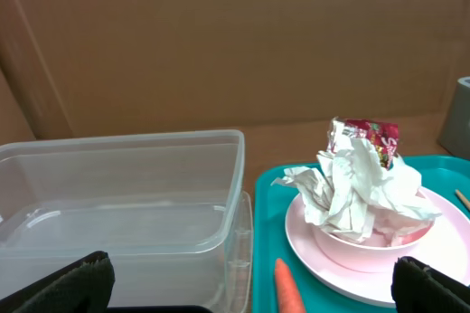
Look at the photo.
After turning the picture upside down, would the red snack wrapper end up nearer the bottom edge than the orange carrot? Answer: yes
If the orange carrot were moved to the other side of the red snack wrapper, which way would it travel in the picture, left or right? Answer: right
Which answer, left or right, is the mistaken side of the gripper where the red snack wrapper sits in the camera view? Answer: left
